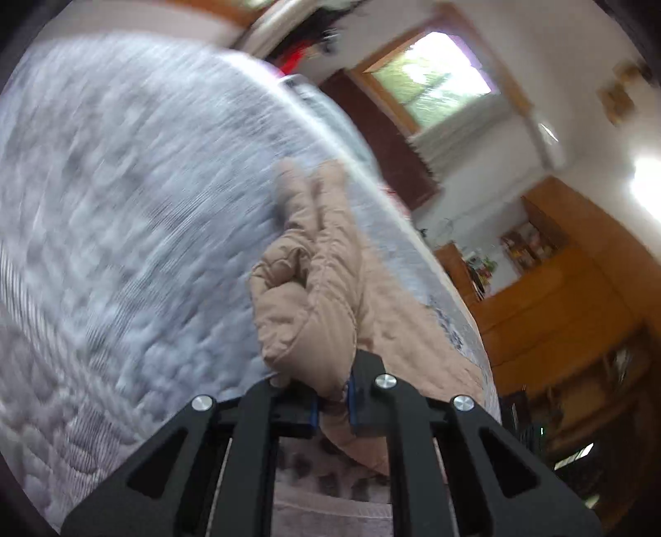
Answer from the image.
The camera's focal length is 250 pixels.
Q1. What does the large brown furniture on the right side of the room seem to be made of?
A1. Wood

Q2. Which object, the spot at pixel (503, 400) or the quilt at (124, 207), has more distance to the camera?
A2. The spot at pixel (503, 400)

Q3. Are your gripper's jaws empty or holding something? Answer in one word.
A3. Holding

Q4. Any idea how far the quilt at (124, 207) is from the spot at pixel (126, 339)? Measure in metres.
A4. 0.086 metres

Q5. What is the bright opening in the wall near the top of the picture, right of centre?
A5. A window

